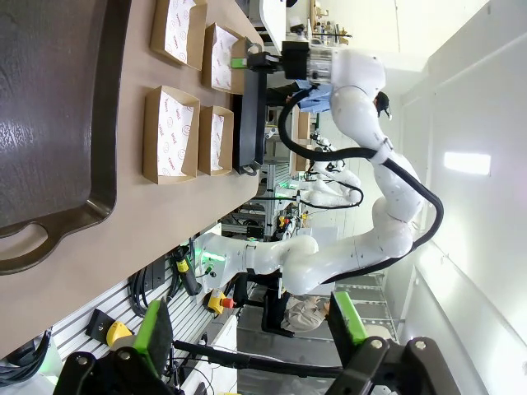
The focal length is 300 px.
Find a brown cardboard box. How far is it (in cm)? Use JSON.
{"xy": [207, 117], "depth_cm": 58.2}
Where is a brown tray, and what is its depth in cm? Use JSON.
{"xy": [61, 45], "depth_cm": 22.7}
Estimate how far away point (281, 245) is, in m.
1.008
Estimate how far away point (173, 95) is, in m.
0.462
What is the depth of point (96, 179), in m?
0.312
